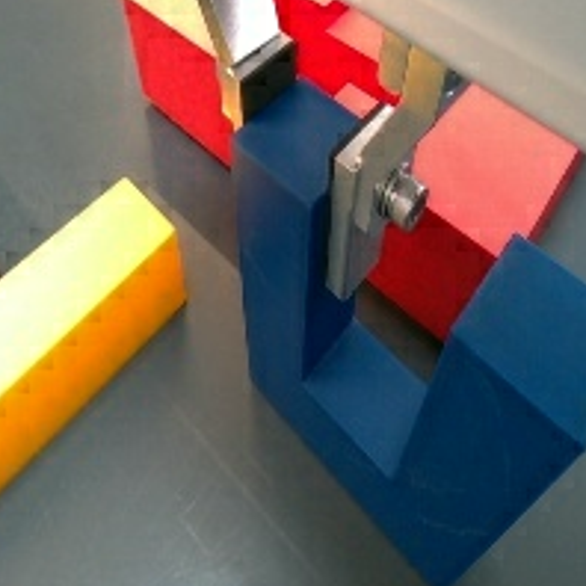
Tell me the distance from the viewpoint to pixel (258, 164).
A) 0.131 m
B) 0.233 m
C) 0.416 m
A)

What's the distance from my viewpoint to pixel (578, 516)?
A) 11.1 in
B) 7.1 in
B)

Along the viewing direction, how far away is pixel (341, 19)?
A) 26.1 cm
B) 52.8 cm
A)

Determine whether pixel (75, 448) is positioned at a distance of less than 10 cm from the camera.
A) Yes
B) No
B)

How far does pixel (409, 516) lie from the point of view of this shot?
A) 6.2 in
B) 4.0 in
A)

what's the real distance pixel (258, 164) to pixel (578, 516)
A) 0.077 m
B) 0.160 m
B)

